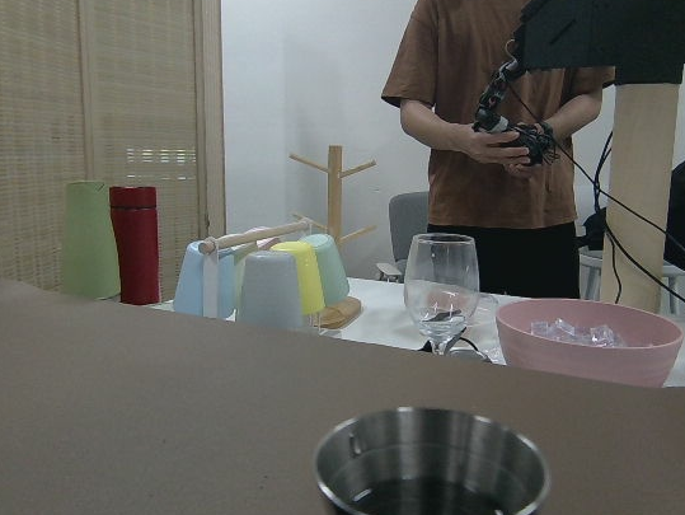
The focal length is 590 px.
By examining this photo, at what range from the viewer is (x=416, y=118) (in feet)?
4.73

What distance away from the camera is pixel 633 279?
988mm

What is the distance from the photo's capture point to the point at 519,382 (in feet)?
1.51

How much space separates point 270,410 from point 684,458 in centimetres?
26.0

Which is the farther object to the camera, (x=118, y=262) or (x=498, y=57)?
(x=498, y=57)

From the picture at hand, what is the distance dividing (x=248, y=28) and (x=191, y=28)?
88.7 centimetres

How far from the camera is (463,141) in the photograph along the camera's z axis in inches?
52.51

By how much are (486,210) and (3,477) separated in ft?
4.24

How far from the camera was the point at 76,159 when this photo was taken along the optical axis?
1.51 meters

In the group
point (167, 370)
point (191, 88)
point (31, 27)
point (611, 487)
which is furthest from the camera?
point (191, 88)

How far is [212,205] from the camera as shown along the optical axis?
6.749 feet

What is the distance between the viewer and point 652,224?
965 mm

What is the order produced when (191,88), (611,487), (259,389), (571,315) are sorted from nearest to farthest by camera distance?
(611,487) → (259,389) → (571,315) → (191,88)

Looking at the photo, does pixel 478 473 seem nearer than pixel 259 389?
Yes

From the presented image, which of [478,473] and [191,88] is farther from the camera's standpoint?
[191,88]

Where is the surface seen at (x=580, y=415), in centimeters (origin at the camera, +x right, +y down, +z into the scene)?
(16.2, 10.8, 40.1)

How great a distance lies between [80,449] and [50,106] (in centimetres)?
127.4

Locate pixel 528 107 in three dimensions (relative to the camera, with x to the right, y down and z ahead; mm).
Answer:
(423, -342, 1333)

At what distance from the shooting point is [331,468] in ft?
0.43

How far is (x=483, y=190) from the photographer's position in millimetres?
1465

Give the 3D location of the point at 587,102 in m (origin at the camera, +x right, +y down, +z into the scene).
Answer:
(0.589, -0.373, 1.399)

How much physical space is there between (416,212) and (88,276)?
1.51m

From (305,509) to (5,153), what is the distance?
50.04 inches
